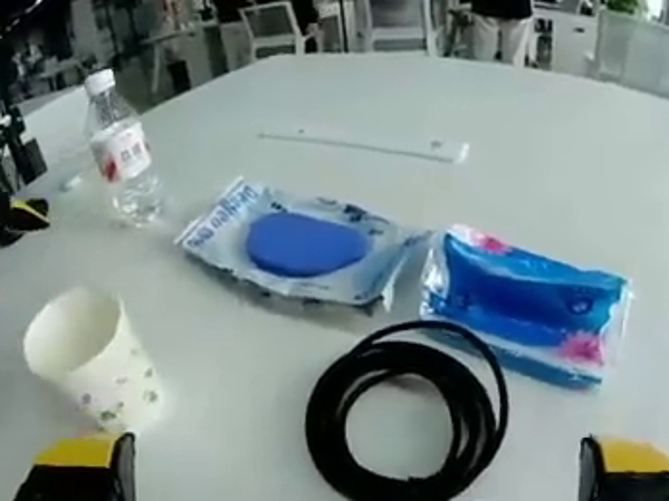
Estimate the extra distance from the camera to the point at x=412, y=52 compared with the point at x=456, y=62. Round it.
approx. 62 inches
Which is at less depth: the point at x=437, y=214 or the point at x=525, y=58?
the point at x=437, y=214
In terms of distance to the camera, which is greater: the point at x=254, y=246 or the point at x=312, y=77?
the point at x=312, y=77
